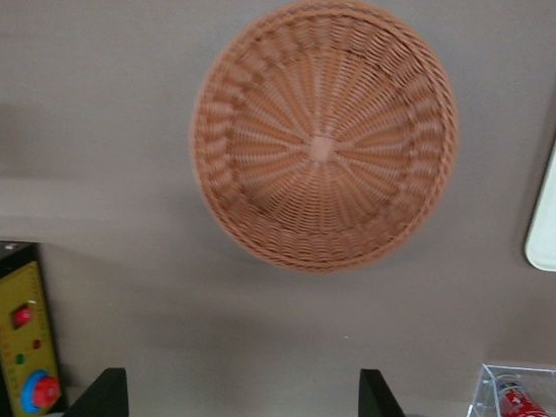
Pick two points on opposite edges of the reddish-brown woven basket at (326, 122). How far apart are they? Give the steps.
Physical size: about 29.0 cm
Edge pixels: (228, 232), (420, 40)
Size in pixels = sqrt((420 - 228)^2 + (232 - 40)^2) = 272 px
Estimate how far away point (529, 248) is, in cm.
50.8
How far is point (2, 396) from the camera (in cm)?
49.6
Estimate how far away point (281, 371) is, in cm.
60.0
